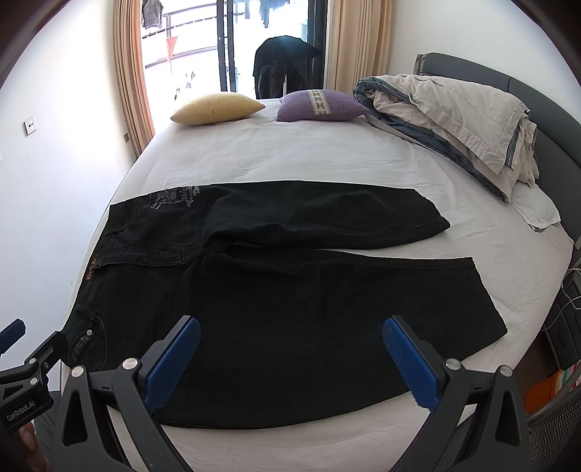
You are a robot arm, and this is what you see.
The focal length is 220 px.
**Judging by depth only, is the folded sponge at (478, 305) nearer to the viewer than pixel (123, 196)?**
No folded sponge in view, so I can't say.

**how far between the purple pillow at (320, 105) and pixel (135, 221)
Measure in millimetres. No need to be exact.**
785 millimetres.

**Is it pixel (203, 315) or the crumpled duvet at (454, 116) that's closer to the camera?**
Pixel (203, 315).

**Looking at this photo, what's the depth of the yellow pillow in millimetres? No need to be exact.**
704 millimetres.

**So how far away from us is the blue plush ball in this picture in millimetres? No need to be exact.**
I can't find the blue plush ball in this picture.

